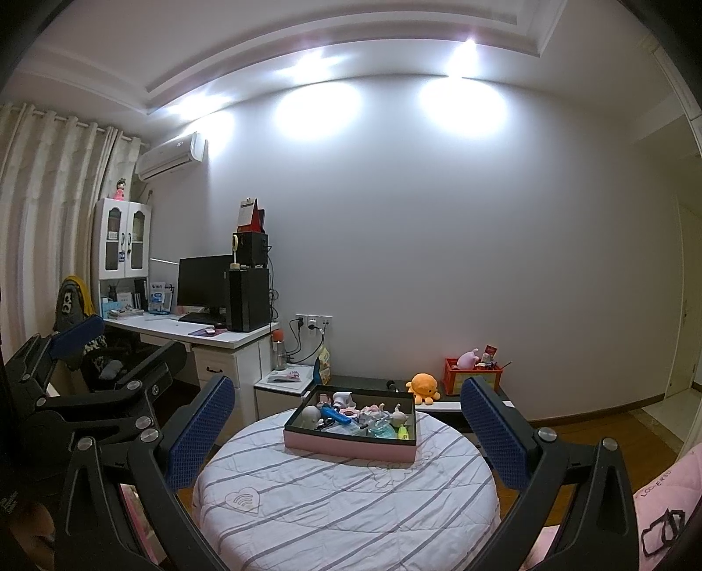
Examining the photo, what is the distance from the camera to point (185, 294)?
1745 mm

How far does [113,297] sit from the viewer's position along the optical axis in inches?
68.98

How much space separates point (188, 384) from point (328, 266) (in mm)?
1681

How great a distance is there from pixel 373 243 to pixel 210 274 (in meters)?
1.104

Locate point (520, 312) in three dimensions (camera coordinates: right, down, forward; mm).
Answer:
(1106, 69, 1452)

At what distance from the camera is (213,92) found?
1487 mm

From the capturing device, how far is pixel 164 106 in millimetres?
1483

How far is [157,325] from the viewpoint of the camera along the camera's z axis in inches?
60.58

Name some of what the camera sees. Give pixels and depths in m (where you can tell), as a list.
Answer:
- striped white cloth (347, 496): 0.374 m
- orange plush (424, 388): 1.324 m
- white desk (162, 326): 1.541 m
- red crate (458, 380)

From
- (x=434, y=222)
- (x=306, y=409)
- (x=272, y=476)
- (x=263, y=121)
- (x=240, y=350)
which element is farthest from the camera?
(x=263, y=121)

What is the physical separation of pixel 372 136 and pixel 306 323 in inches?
51.45

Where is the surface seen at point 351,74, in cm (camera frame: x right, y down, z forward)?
(4.4, -167.0, 148.3)

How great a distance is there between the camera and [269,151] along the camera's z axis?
1.697m

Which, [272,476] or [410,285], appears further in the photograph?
[410,285]

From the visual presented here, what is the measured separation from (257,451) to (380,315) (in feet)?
4.074

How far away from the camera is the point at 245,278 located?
1450 mm

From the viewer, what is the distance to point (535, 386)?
1455mm

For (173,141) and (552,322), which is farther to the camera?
(173,141)
